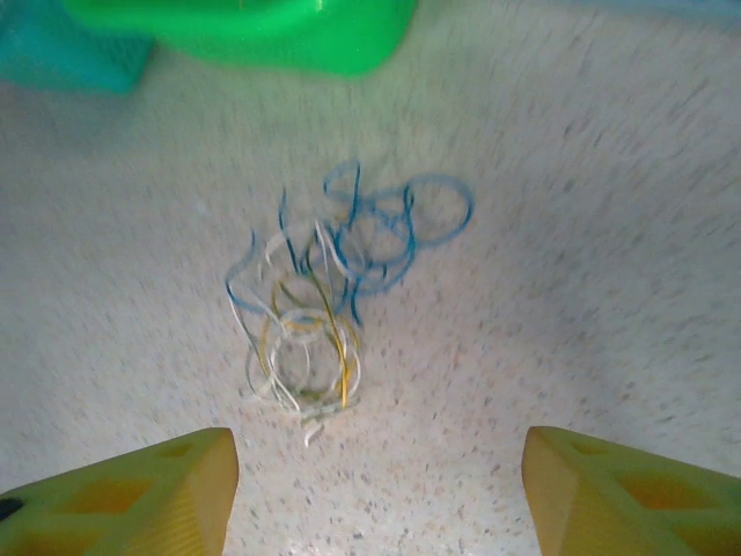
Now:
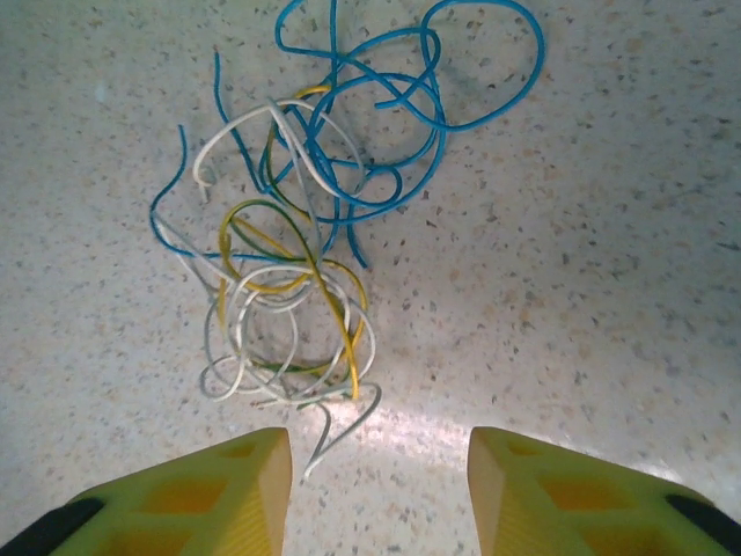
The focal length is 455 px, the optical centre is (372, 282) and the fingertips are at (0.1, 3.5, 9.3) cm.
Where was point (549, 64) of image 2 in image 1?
[474, 215]
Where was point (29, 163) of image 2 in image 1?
[137, 249]
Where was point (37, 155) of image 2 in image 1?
[145, 243]
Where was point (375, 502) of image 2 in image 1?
[348, 498]
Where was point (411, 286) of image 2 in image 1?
[387, 340]
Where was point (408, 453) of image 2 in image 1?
[375, 457]
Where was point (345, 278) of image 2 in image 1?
[346, 328]
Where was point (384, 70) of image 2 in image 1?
[383, 210]
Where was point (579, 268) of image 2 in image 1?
[488, 330]
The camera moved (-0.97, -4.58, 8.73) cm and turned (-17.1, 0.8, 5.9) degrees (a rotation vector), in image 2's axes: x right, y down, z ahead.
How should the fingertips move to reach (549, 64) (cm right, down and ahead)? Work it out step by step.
In image 1: (474, 215)
Lens distortion: small
Without the rotation = (474, 215) rotated by (17.1, -0.8, -5.9) degrees = (461, 55)
Parallax in x = 461 - 549 = -88 px
Pixels from centre = 461 - 372 = 89 px
Depth = (focal length × move right - pixels from centre × move ahead) / parallax = (455 × (-0.97) - 89 × 8.73) / (-88) = (-441.35 - 776.97) / (-88) = -1218.32 / (-88) = 13.8 cm
Right of the camera ≈ 5.5 cm
Down from the camera ≈ -6.8 cm
Offset = (right, down, depth) - fingertips = (5.5, -6.8, 13.8) - (0.1, 3.5, 9.3) = (5.4, -10.3, 4.5) cm
Between the fingers? no
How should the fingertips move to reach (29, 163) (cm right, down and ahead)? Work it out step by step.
In image 1: (137, 249)
Lens distortion: small
Without the rotation = (137, 249) rotated by (17.1, -0.8, -5.9) degrees = (104, 132)
Parallax in x = 104 - 29 = 75 px
Pixels from centre = 104 - 372 = -268 px
Depth = (focal length × move right - pixels from centre × move ahead) / parallax = (455 × (-0.97) - (-268) × 8.73) / 75 = (-441.35 - (-2339.64)) / 75 = 1898.29 / 75 = 25.3 cm
Right of the camera ≈ -19.3 cm
Down from the camera ≈ -6.7 cm
Offset = (right, down, depth) - fingertips = (-19.3, -6.7, 25.3) - (0.1, 3.5, 9.3) = (-19.4, -10.2, 16.0) cm
Between the fingers? no
